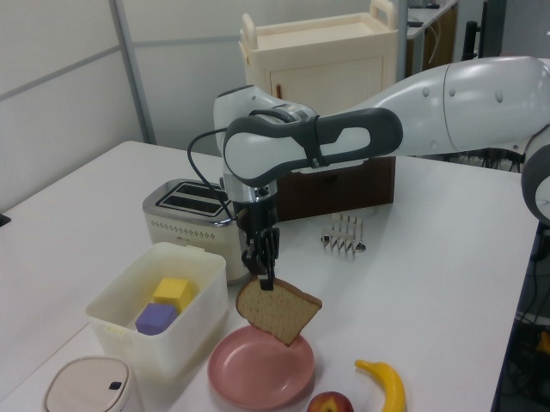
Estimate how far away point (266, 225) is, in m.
0.880
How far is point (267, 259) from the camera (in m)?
0.913
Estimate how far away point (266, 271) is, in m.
0.914
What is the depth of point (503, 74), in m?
0.585
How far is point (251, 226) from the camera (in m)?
0.877
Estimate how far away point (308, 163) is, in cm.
68.5
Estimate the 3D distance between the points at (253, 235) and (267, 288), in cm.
11.5
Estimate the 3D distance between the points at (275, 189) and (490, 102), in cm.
38.6
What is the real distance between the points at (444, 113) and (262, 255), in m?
0.416
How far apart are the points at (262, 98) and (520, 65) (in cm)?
36.7
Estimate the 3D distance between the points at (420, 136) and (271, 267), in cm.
41.2
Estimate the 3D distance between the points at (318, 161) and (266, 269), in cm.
30.3
